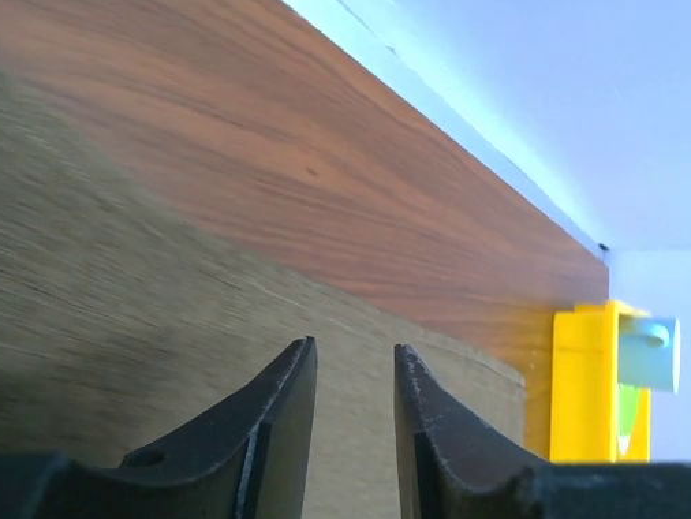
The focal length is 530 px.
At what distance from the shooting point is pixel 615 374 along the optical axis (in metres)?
0.477

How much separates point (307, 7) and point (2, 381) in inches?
6.73

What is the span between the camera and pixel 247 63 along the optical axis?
18.8cm

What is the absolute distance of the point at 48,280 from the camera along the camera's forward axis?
0.439 feet

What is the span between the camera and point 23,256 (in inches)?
5.09

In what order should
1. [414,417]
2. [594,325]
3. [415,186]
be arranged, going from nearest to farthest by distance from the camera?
[414,417] < [415,186] < [594,325]

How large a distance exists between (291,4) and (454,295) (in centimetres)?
19.2

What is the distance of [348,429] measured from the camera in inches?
9.24

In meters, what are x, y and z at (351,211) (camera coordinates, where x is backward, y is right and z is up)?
(-0.239, 0.003, 0.022)

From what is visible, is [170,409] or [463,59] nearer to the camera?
[170,409]

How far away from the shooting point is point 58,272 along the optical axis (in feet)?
0.445

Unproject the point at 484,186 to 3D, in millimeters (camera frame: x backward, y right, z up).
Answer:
(-371, 98, 52)

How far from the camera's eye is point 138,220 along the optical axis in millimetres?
154

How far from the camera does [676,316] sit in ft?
2.626

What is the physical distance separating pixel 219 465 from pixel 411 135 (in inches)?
9.48

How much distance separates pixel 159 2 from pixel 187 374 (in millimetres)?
111

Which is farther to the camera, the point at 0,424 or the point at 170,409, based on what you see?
the point at 170,409

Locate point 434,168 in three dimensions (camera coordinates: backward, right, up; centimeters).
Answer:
(-30.8, 5.2, 5.3)

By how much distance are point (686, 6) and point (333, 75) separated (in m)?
0.172

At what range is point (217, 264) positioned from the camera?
177 mm

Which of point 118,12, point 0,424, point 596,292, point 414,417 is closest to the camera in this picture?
point 414,417

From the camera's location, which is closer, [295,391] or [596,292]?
[295,391]

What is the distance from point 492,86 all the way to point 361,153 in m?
0.125
